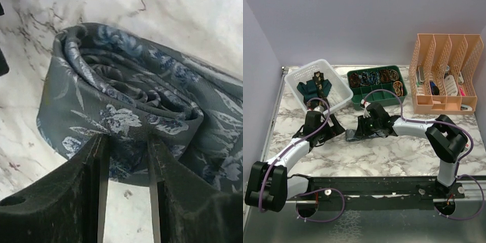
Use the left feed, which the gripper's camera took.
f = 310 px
### The surface at (61, 16) from the surface at (187, 148), distance? [cm]
12.1 cm

### Report the depth value at the surface at (146, 26). [cm]
16.9 cm

### What's the depth of the surface at (71, 64) in this frame? [cm]
14.2 cm

### Less than 8.2 cm between the lens and the surface at (61, 16)?
no

### How far away from the viewer does the surface at (187, 148) sit? [cm]
15.6 cm

### Can you tell how far the surface at (207, 4) is from the camera? [cm]
14.7 cm

### What is the range offset of the surface at (210, 6) behind the surface at (81, 202)? [cm]
5.9 cm

